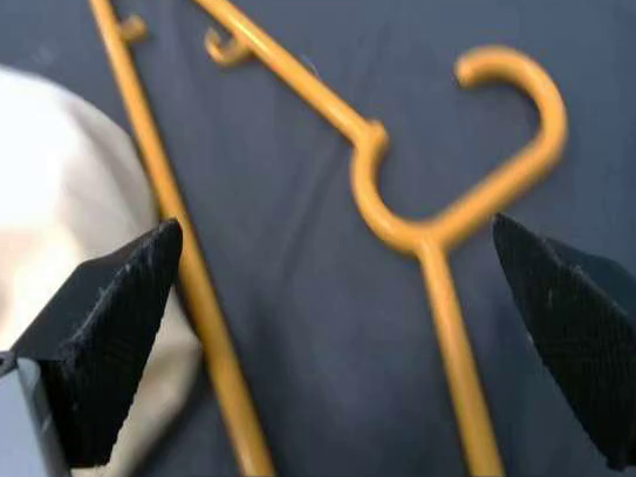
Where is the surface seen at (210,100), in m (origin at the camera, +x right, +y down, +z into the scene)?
(-0.061, -0.058, 0.212)

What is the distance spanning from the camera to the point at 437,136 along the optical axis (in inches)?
8.14

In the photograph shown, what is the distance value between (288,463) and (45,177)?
5.00 inches

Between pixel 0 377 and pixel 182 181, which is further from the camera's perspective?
pixel 182 181

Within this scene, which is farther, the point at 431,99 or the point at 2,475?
the point at 431,99

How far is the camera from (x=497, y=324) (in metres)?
0.170

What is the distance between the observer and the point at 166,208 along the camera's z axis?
183 mm

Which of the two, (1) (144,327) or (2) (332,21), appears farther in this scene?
(2) (332,21)

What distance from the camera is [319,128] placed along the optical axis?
205 mm

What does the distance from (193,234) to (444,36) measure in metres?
0.177

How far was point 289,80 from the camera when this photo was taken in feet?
0.691

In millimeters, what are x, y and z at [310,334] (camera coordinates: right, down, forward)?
(-3, 31, 167)

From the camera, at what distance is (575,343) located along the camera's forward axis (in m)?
0.089

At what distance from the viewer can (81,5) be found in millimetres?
238

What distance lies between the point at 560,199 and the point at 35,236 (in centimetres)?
23.5

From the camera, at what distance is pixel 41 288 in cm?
13.1

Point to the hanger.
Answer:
(366, 177)

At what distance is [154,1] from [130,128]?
0.077 m
